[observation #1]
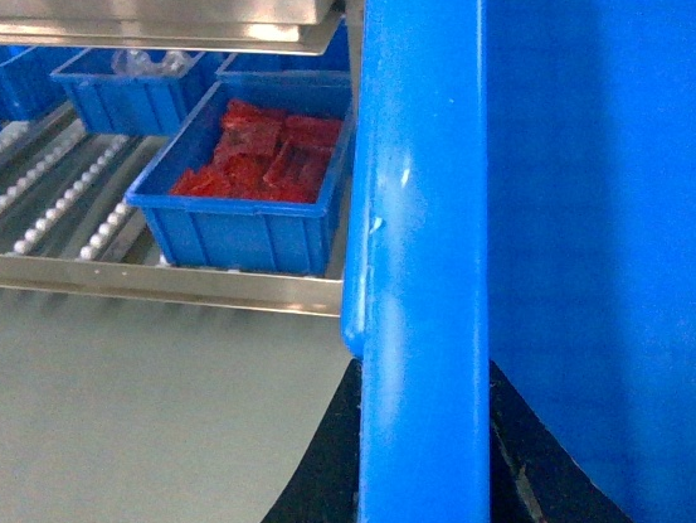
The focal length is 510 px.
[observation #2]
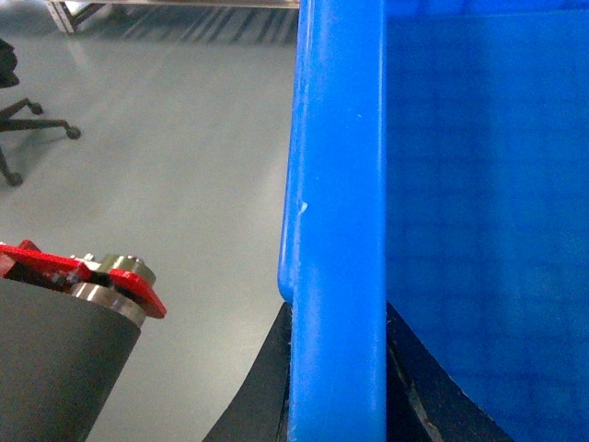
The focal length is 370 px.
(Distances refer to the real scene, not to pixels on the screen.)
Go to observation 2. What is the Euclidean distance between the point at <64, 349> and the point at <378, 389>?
392 mm
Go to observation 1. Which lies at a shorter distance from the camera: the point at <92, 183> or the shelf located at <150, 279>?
the shelf located at <150, 279>
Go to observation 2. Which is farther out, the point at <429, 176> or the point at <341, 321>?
the point at <429, 176>
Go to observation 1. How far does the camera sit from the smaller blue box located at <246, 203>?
894 mm
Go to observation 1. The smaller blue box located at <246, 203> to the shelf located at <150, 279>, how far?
286 mm
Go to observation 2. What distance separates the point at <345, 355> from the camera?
61 mm
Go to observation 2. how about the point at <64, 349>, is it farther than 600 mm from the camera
no
